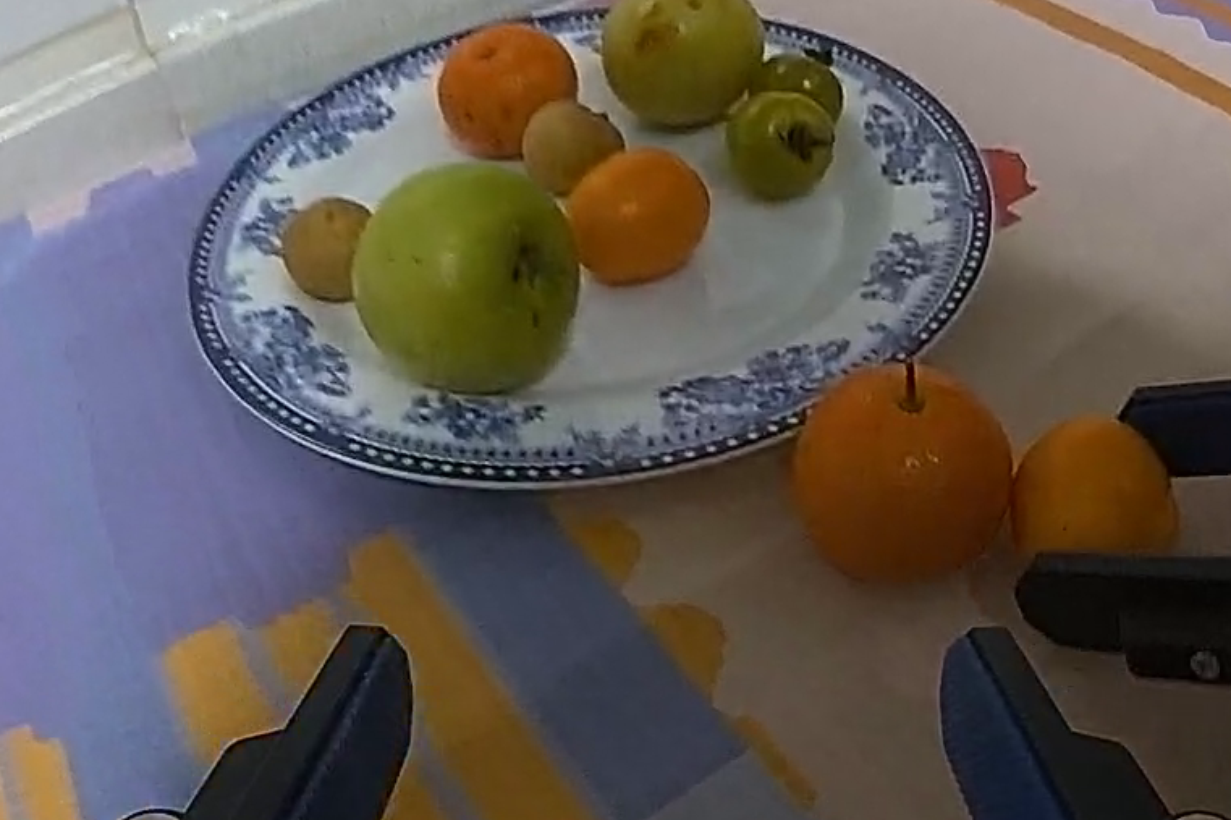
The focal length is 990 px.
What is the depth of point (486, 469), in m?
0.19
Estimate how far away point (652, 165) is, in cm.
23.5
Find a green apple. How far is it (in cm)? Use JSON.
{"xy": [465, 270], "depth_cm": 19.4}
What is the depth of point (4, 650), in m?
0.17
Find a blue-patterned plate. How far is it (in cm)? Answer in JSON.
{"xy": [699, 364], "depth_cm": 22.0}
